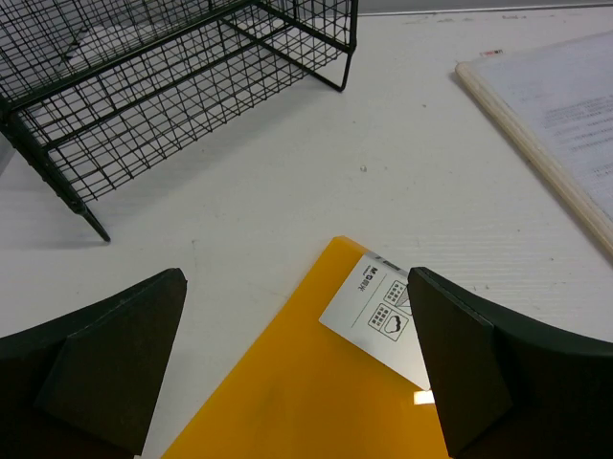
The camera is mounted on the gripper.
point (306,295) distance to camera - 23.6 centimeters.
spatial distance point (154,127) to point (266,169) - 11.2 centimeters.
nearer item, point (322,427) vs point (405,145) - Point (322,427).
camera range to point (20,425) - 6.8 centimeters.
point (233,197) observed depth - 28.9 centimeters.
